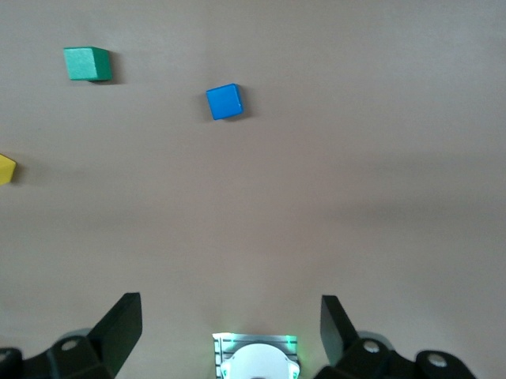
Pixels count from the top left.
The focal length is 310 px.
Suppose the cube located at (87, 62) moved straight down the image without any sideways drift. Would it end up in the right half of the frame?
no
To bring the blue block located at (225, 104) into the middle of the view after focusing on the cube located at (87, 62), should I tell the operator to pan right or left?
right
